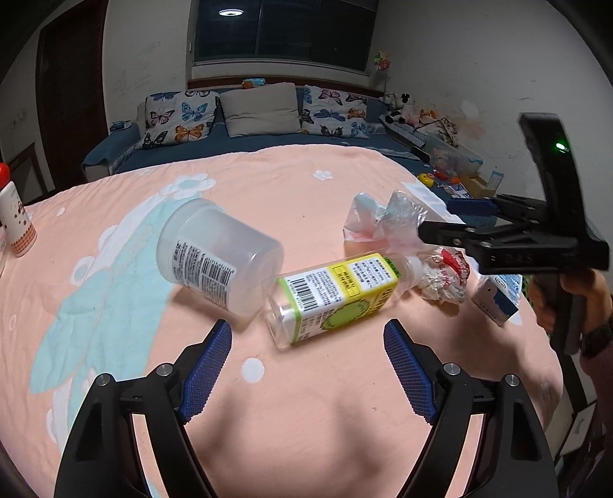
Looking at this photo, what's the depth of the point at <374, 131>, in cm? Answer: Approx. 195.6 cm.
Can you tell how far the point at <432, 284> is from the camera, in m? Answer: Approx. 0.240 m.
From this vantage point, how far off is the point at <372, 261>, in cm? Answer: Approx. 20.9 cm.
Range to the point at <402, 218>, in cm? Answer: Approx. 21.5 cm.
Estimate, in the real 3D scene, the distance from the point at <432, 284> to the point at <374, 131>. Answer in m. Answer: Approx. 2.194 m.
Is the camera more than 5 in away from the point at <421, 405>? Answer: No.
